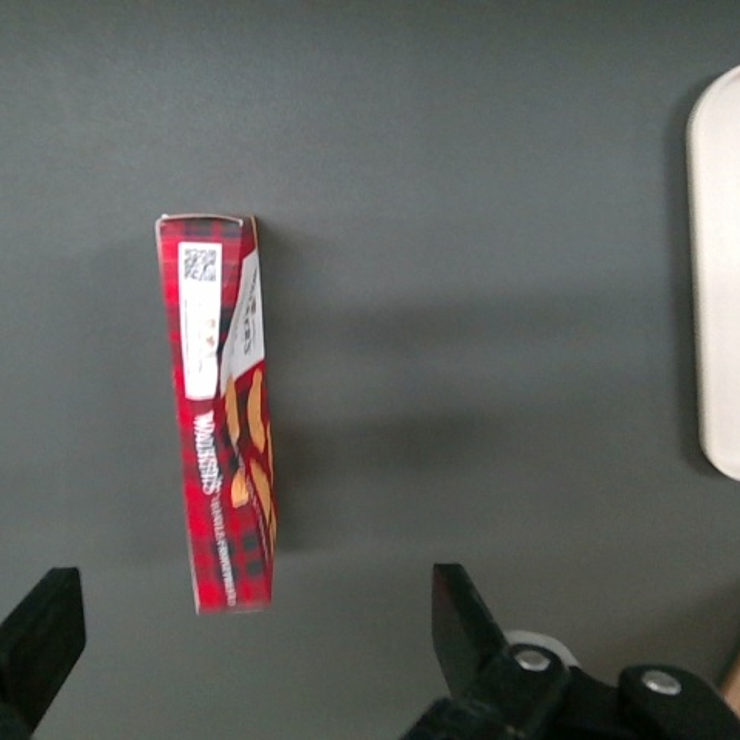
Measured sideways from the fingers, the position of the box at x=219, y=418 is 2.6 cm left.
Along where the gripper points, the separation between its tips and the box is 14.0 cm.
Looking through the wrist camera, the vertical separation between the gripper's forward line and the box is 0.9 cm up.
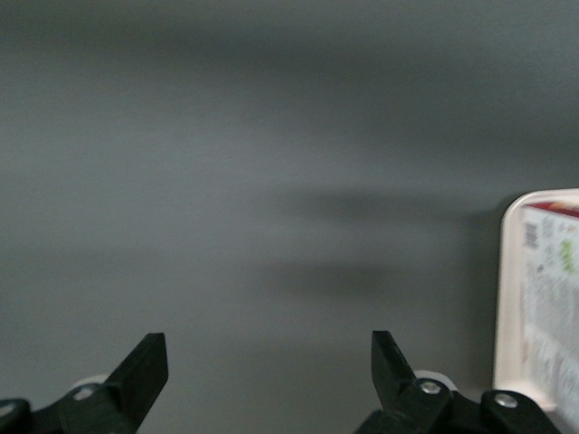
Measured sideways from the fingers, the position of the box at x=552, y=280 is 27.6 cm right.
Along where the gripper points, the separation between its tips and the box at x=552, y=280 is 18.3 cm.
